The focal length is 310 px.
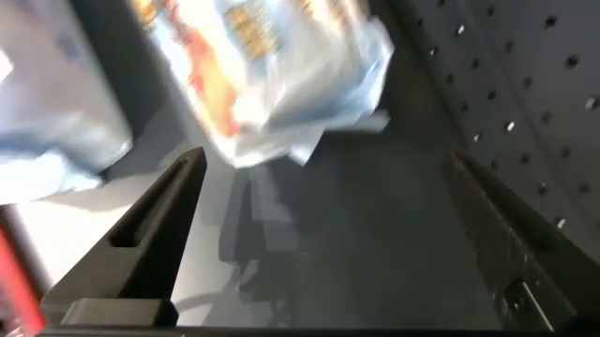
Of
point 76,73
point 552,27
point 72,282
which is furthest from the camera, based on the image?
point 552,27

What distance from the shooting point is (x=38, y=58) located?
0.348ft

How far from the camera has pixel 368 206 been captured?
221 mm

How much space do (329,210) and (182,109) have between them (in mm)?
118

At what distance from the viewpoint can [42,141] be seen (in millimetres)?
126

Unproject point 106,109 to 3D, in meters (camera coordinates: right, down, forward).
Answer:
(-0.093, -0.029, 0.148)

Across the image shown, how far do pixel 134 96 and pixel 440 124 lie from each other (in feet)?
0.717

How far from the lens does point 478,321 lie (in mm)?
229

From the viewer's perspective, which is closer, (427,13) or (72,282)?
(72,282)

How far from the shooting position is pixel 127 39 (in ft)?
0.636

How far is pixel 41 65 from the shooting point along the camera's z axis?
0.107 metres

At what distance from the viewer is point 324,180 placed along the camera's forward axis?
0.711 feet

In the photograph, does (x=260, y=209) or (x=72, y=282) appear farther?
(x=260, y=209)

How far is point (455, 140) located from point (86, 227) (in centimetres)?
26.0

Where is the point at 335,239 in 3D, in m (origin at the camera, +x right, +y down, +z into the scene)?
(0.025, 0.048, 0.213)

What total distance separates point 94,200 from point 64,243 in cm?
2.8

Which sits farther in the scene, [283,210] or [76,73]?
[283,210]

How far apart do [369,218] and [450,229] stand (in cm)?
6.6

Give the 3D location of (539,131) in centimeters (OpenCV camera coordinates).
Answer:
(15.8, -2.5, 20.1)

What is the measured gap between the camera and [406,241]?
224mm

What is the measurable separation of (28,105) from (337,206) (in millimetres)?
171

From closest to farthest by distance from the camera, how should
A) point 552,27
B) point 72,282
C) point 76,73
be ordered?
1. point 72,282
2. point 76,73
3. point 552,27

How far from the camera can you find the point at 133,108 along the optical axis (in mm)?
190
